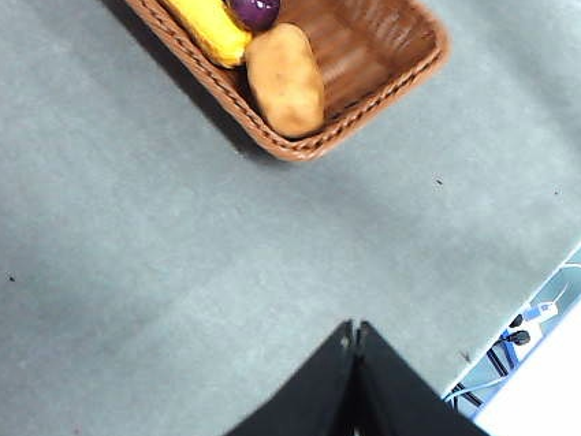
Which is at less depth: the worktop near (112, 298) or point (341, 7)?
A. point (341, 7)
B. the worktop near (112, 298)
B
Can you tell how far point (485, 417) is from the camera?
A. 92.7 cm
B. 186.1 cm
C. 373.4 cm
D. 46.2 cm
D
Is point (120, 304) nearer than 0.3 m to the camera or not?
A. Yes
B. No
B
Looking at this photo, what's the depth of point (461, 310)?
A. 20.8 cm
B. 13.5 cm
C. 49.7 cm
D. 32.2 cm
C
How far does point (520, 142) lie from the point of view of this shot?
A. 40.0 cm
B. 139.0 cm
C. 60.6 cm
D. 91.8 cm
C
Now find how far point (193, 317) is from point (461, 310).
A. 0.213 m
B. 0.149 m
A
